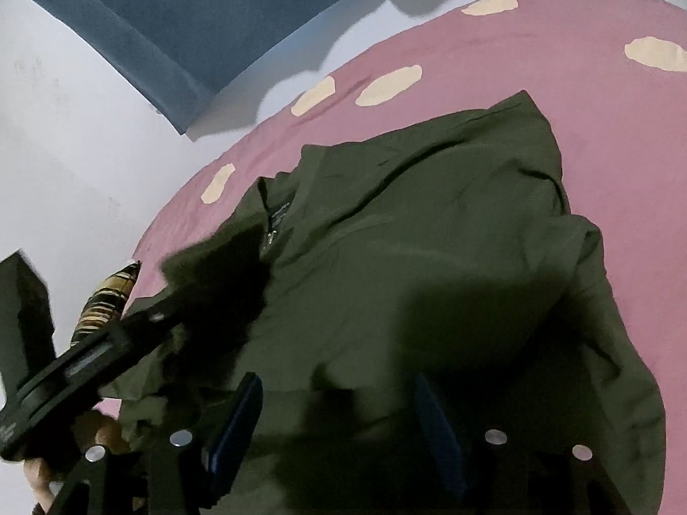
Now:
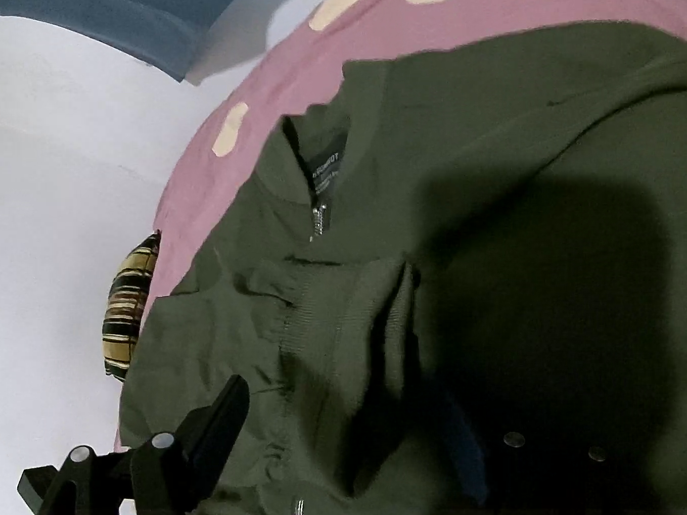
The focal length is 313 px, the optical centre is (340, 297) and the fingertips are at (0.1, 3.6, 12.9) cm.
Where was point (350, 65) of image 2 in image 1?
[306, 147]
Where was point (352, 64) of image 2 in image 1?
[307, 147]
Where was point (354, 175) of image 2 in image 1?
[293, 216]
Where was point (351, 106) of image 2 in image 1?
[301, 175]
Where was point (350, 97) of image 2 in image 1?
[302, 169]
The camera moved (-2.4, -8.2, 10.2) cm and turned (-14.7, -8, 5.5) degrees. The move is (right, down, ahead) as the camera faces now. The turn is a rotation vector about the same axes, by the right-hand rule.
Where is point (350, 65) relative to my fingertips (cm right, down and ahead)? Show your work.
In image 1: (306, 147)
Lens distortion: too large to triangulate
Estimated depth ~ 18.0 cm
Right of the camera ~ 0.7 cm
Down from the camera ~ -16.8 cm
From the fingertips = (right, down, depth) - fingertips = (0.7, -16.8, 18.0) - (0.1, 3.6, 12.9) = (0.6, -20.4, 5.1) cm
If I closed now, would that point be between the fingertips? no
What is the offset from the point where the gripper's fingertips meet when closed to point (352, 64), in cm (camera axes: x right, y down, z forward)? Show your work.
In image 1: (307, 147)
Lens distortion: too large to triangulate
Estimated depth ~ 17.9 cm
Right of the camera ~ 0.8 cm
Down from the camera ~ -16.8 cm
From the fingertips = (right, down, depth) - fingertips = (0.8, -16.8, 17.9) - (0.1, 3.6, 12.9) = (0.7, -20.4, 5.0) cm
If I closed now, would that point be between the fingertips? no
